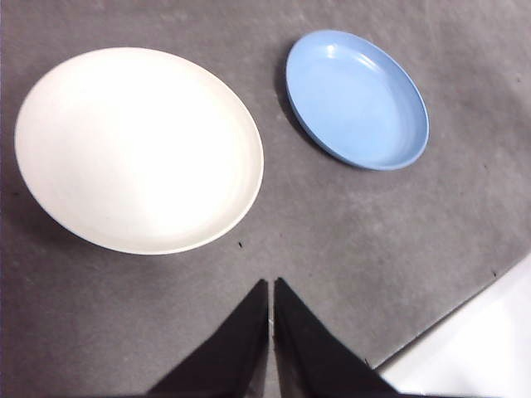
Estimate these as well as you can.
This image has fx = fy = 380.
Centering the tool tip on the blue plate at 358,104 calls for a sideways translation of 0.109 metres right.
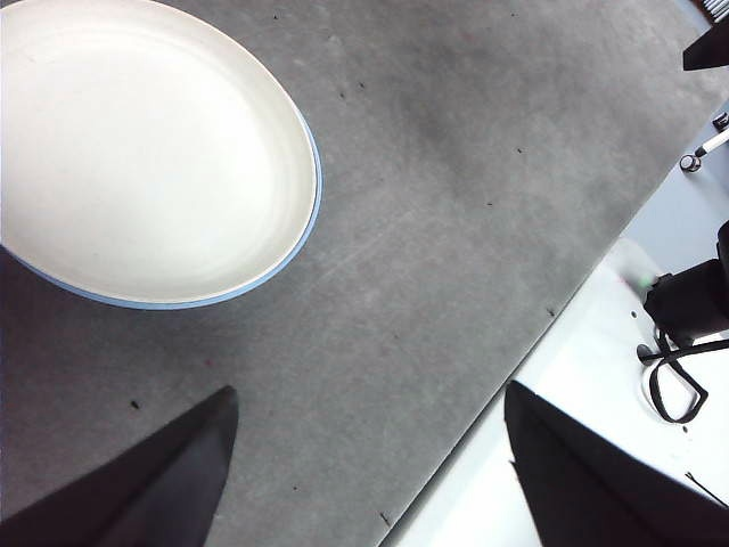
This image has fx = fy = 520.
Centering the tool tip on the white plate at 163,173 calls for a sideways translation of 0.128 metres left.
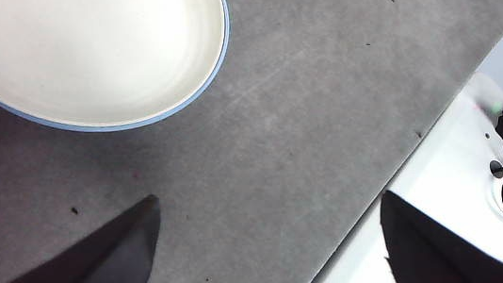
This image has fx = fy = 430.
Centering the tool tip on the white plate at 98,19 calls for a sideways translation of 0.126 metres left.
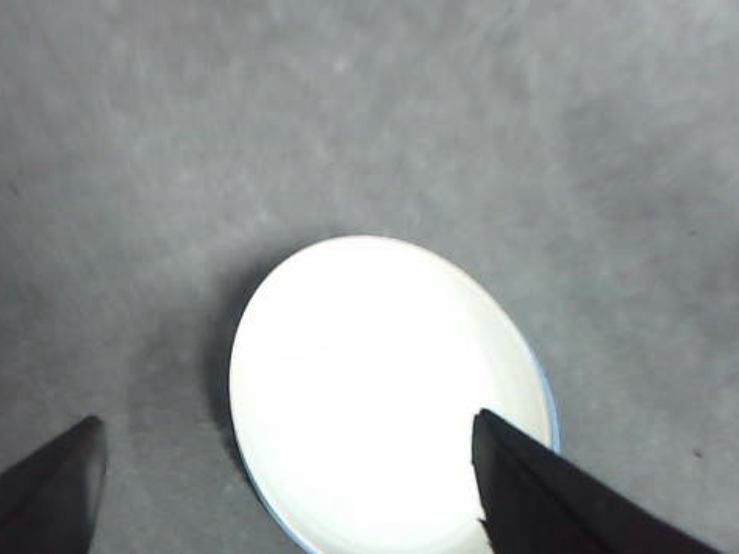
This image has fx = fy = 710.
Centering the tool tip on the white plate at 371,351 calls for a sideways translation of 0.049 metres right.
